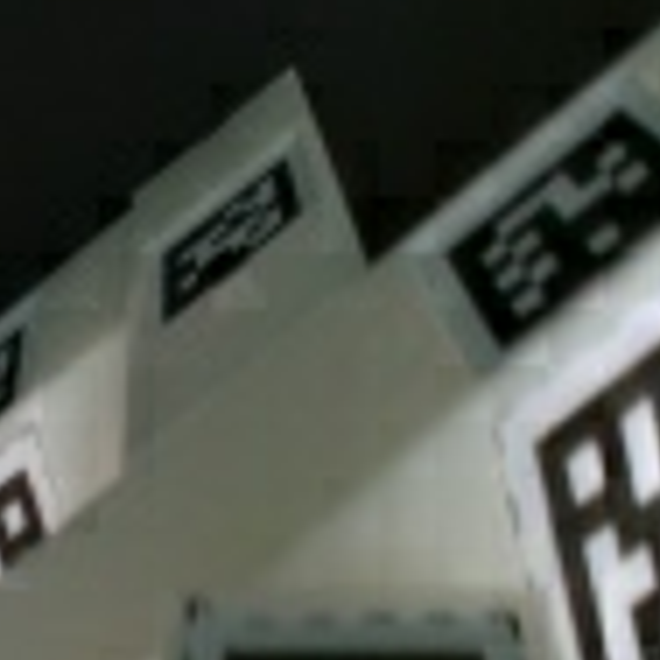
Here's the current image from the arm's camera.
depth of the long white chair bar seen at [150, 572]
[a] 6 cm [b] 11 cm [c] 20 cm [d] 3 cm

[b]

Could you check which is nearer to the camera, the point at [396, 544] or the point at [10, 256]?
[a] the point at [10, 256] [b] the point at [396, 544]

[b]

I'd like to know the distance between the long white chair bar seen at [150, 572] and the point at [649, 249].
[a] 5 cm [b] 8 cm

[a]

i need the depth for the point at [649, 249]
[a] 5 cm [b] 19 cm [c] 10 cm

[c]

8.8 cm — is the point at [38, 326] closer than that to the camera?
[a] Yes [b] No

[b]

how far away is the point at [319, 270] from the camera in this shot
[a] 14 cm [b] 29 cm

[a]

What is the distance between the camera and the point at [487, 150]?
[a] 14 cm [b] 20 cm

[b]

